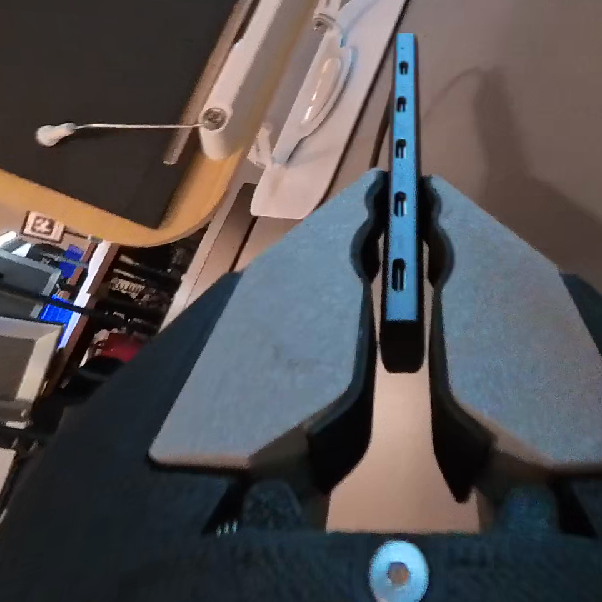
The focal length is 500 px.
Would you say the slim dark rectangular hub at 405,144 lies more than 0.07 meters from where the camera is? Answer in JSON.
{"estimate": true}

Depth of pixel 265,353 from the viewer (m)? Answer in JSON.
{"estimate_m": 0.083}

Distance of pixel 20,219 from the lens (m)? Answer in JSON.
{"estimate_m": 5.058}

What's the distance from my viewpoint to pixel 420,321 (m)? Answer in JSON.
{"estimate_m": 0.096}

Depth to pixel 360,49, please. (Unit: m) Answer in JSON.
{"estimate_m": 0.374}

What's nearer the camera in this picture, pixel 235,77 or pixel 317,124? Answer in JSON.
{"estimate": "pixel 235,77"}

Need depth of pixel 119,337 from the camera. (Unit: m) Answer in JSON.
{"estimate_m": 2.506}

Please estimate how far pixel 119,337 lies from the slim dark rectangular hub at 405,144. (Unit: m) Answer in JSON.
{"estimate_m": 2.507}

